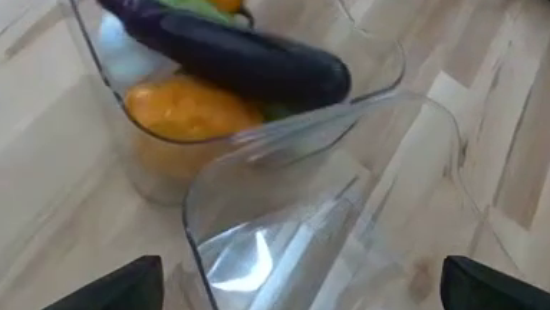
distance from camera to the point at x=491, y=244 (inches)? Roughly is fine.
15 in

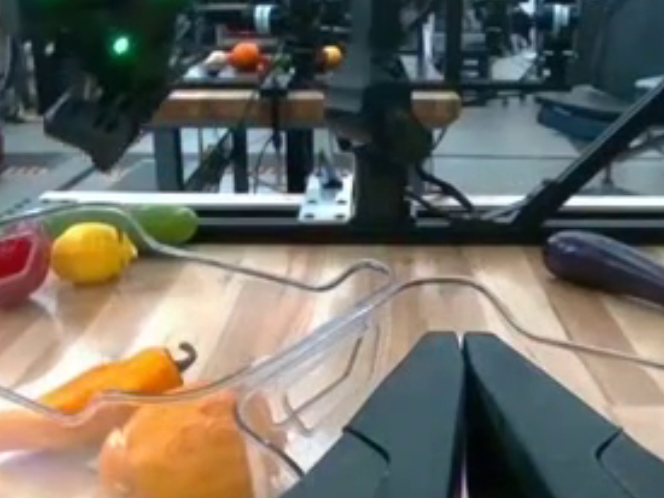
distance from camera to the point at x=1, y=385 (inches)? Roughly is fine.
20 in

